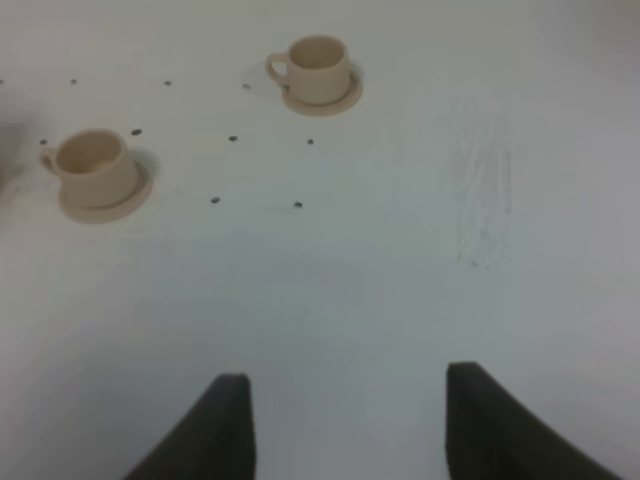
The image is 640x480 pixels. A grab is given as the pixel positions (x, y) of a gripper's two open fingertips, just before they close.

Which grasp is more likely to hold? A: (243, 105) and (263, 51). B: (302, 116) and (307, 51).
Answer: B

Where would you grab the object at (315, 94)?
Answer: [[257, 71], [358, 76]]

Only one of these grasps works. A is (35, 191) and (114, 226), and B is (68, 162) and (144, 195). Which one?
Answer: B

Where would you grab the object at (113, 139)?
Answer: [[56, 203], [150, 158]]

